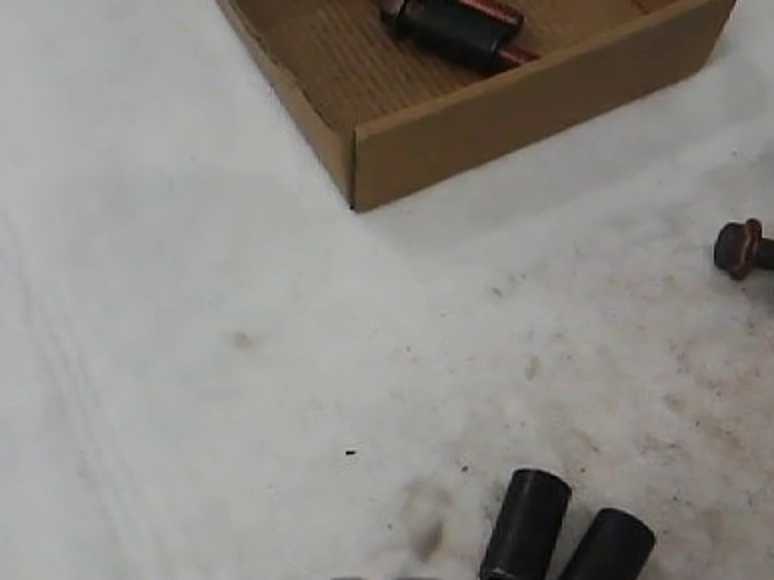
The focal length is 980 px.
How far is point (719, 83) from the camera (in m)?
0.379
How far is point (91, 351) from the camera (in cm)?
32.1
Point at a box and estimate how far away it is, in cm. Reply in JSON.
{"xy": [553, 105], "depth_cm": 34.9}
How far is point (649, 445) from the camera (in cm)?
30.4
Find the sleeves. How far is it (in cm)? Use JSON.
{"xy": [531, 533], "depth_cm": 27.4}
